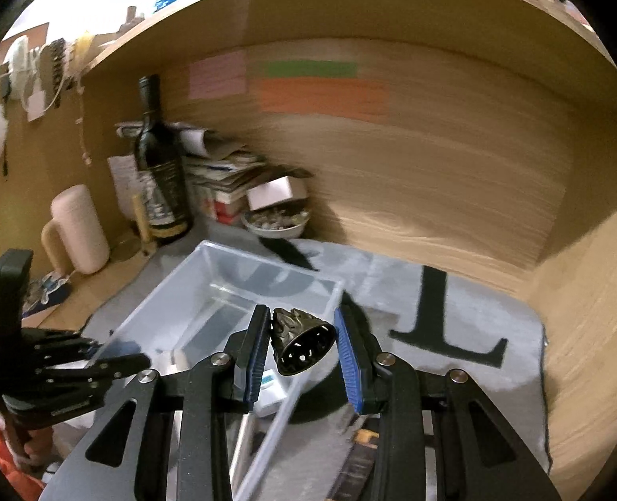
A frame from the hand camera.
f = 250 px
Give an estimate of the distance between the surface at (304, 263) and the surface at (269, 204).
a: 11 millimeters
b: 24 millimeters
c: 103 millimeters
d: 49 millimeters
Answer: c
Which has more distance from the camera: the surface at (326, 431) or the surface at (269, 204)?
a: the surface at (269, 204)
b: the surface at (326, 431)
Answer: a
Which has the larger depth value, the surface at (200, 126) or the surface at (238, 360)?
a: the surface at (238, 360)
b: the surface at (200, 126)
Answer: b
